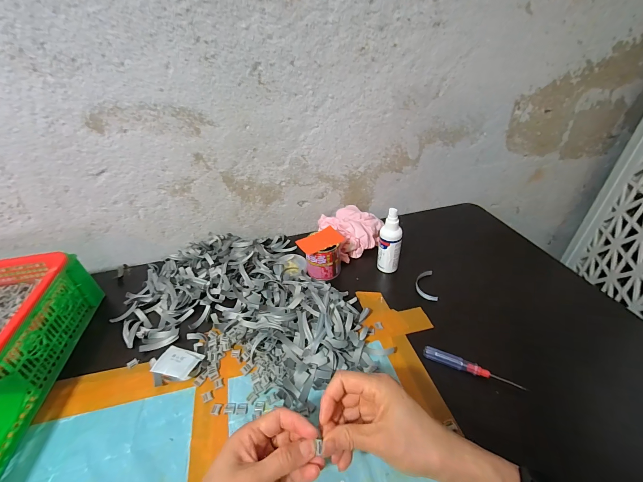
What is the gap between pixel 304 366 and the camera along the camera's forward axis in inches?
15.24

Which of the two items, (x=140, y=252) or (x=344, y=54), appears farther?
(x=140, y=252)

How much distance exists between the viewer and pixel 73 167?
483mm

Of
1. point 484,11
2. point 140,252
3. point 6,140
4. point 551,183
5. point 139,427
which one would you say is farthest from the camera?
point 551,183

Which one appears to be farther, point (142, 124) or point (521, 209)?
point (521, 209)

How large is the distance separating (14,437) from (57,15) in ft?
1.766

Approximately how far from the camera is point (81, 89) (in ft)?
1.400

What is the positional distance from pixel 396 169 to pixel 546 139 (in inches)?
15.14

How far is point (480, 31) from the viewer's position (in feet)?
1.680

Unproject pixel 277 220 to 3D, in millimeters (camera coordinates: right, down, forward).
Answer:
(-98, -45, 632)

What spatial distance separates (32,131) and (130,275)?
0.281 meters

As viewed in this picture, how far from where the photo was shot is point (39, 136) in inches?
17.44

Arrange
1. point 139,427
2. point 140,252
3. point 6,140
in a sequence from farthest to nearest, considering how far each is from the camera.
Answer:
point 140,252
point 6,140
point 139,427

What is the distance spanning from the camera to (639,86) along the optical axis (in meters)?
0.637

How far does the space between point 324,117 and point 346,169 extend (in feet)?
0.386

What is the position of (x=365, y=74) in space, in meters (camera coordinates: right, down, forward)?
(0.079, -0.300, 0.510)

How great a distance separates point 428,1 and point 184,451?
732 mm

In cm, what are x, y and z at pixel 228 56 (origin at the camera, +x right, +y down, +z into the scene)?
(-14.6, -29.0, 44.7)

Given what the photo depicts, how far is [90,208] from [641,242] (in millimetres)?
1087

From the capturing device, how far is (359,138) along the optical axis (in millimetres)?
574

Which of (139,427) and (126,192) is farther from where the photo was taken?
(126,192)

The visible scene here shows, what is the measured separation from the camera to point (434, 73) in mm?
534

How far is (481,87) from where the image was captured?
580mm
